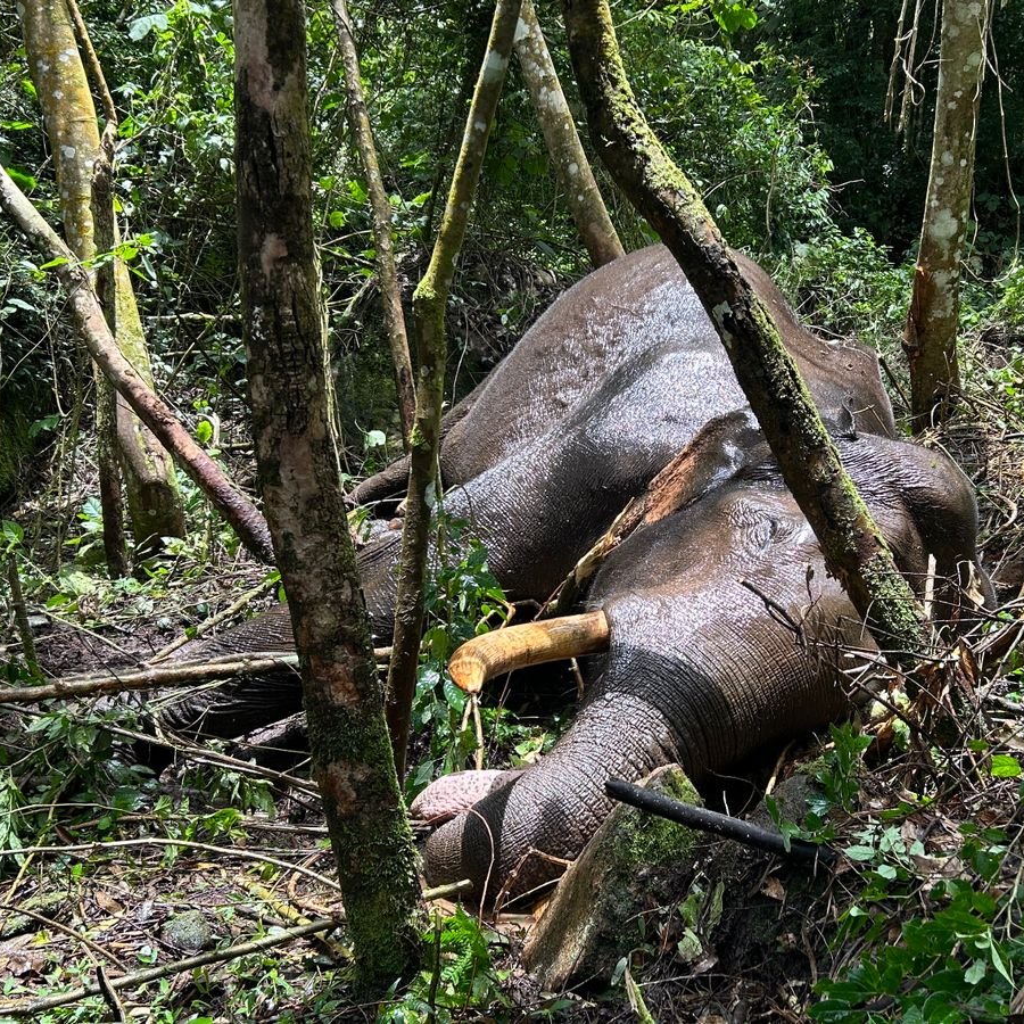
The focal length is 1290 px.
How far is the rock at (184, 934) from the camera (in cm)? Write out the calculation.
Opposite edges: (160, 938), (216, 938)
Physical size ≈ 15.0 cm
Apparent size = 216 - 160 = 56 px
Distance = focal length · physical size / apparent size = 1290 · 15.0 / 56 = 345.5 cm
